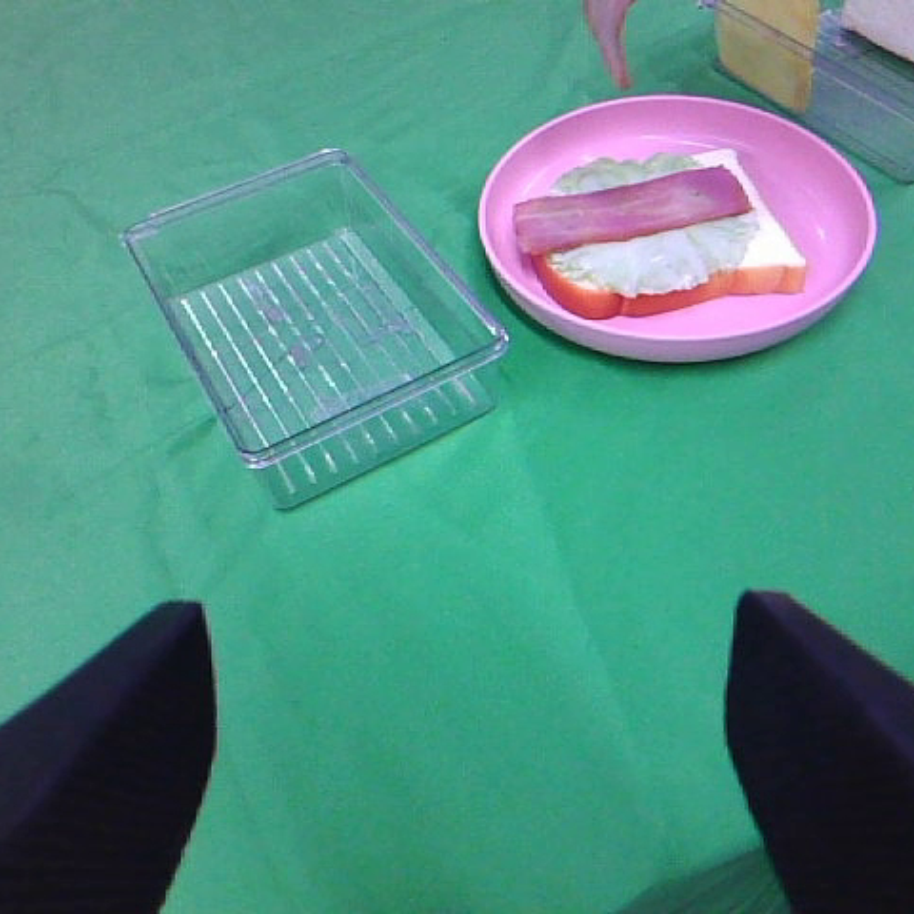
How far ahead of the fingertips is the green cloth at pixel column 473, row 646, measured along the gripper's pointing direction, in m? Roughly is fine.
0.23
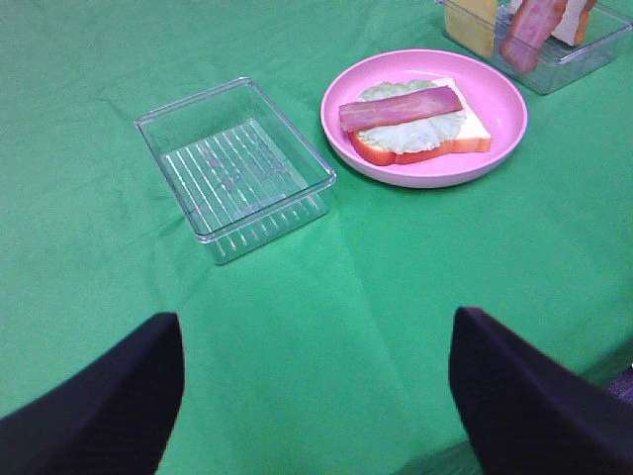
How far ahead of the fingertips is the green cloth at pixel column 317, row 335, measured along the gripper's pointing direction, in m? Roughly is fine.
0.23
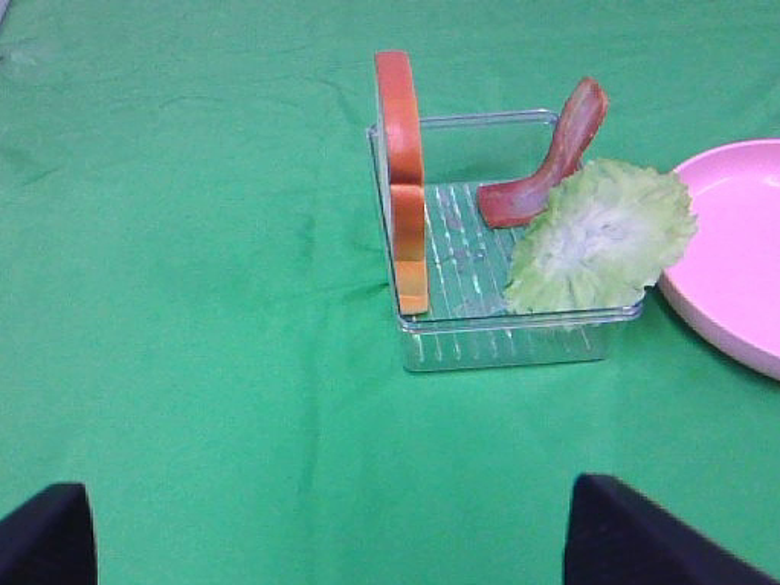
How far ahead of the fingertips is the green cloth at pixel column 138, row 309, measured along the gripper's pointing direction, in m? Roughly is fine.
0.36
